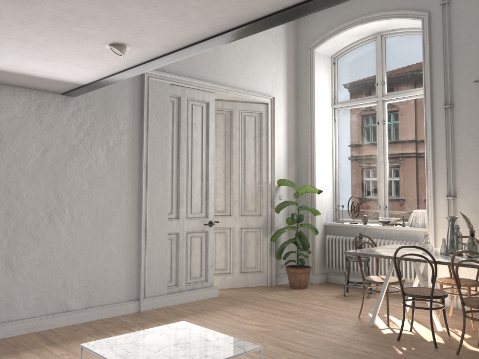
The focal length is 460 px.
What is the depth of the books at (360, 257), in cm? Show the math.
Endpoints: (349, 256), (369, 257)
Real span ≈ 29.4 cm
Span in pixels = √((369 − 349)² + (257 − 256)²) = 20 px
Depth = focal length × real span / span in pixels = 460 × 29.4 / 20 = 676.2 cm
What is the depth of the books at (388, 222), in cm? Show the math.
Endpoints: (378, 222), (397, 221)
Real span ≈ 27.7 cm
Span in pixels = √((397 − 378)² + (222 − 221)²) = 19 px
Depth = focal length × real span / span in pixels = 460 × 27.7 / 19 = 670.6 cm
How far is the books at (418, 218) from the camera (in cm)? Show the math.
Endpoints: (418, 210), (418, 227)
Real span ≈ 24.5 cm
Span in pixels = 227 − 210 = 17 px
Depth = focal length × real span / span in pixels = 460 × 24.5 / 17 = 662.9 cm
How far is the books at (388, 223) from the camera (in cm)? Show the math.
Endpoints: (379, 223), (397, 223)
Real span ≈ 25.8 cm
Span in pixels = 397 − 379 = 18 px
Depth = focal length × real span / span in pixels = 460 × 25.8 / 18 = 659.3 cm
